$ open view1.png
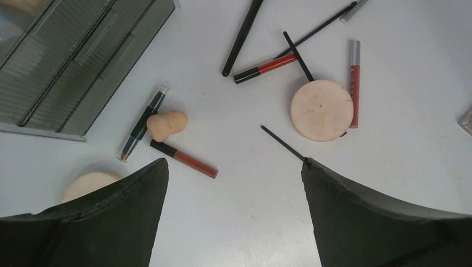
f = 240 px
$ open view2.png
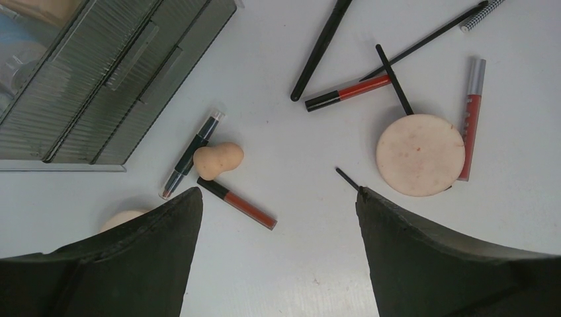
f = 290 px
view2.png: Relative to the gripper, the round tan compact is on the right.
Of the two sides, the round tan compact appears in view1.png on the right.
